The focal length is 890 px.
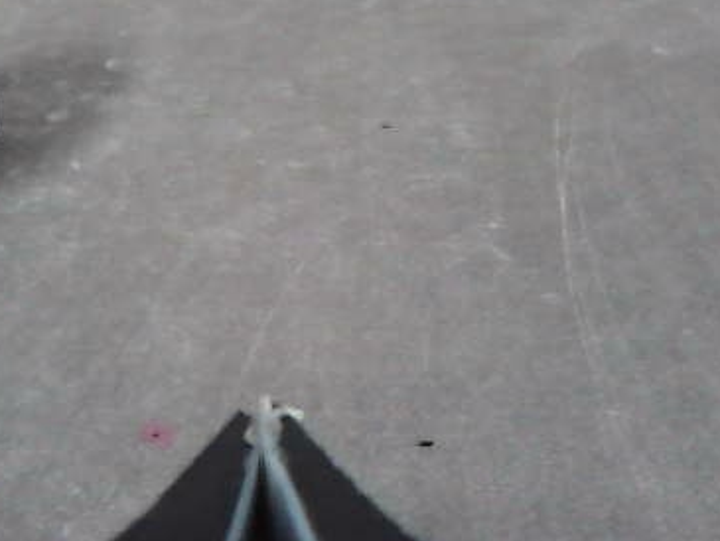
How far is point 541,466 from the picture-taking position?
28.8 centimetres

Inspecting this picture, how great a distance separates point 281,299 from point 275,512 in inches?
9.83

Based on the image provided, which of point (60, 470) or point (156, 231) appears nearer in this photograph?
point (60, 470)

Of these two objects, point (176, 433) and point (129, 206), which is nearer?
point (176, 433)

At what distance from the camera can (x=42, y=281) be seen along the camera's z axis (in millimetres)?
355

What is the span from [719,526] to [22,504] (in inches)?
8.08

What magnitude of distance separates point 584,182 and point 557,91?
0.111m

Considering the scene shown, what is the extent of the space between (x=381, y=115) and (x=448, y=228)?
0.121 m

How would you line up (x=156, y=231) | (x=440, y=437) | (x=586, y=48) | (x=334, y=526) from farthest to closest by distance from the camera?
1. (x=586, y=48)
2. (x=156, y=231)
3. (x=440, y=437)
4. (x=334, y=526)

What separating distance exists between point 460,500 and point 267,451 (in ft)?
0.569

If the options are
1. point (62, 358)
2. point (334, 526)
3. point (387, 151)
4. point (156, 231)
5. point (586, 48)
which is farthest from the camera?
point (586, 48)

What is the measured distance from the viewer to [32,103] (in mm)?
497

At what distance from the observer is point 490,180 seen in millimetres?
441

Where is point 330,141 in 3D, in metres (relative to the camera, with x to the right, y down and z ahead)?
(-0.016, -0.069, 0.471)

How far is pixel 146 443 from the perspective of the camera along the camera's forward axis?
11.24 inches

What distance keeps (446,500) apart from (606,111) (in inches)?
12.04

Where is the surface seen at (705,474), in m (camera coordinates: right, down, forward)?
(0.106, 0.063, 0.289)

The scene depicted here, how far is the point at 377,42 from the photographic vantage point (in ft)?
1.947

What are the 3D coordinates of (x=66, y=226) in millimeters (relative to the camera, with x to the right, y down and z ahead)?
(-133, -20, 391)

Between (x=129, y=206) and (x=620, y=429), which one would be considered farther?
(x=129, y=206)

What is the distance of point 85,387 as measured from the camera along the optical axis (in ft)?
1.000

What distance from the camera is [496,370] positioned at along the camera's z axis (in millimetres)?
325

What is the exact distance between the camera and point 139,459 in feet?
0.917
